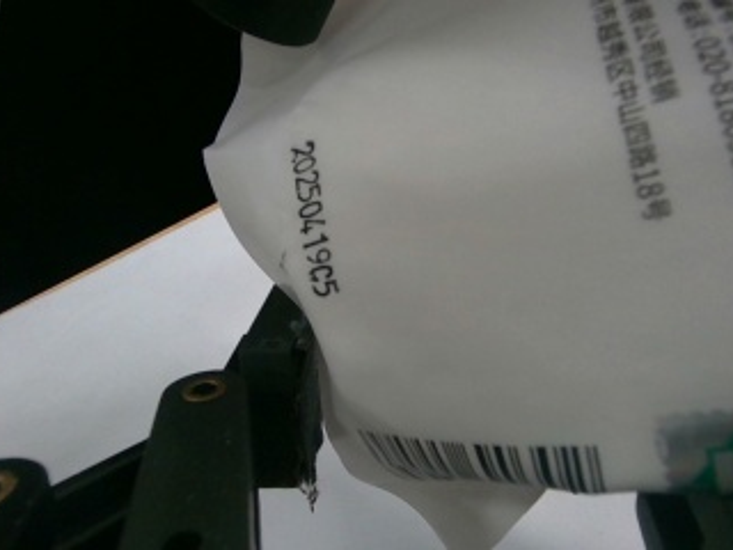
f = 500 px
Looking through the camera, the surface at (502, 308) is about 6.2 cm away.
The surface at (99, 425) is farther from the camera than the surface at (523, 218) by 16.9 cm.
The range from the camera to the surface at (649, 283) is 5.4 cm.
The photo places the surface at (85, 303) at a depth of 32.0 cm.
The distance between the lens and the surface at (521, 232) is 6.0 cm.
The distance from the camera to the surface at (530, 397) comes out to 6.2 cm.
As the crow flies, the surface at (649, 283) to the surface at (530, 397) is 2.0 cm.
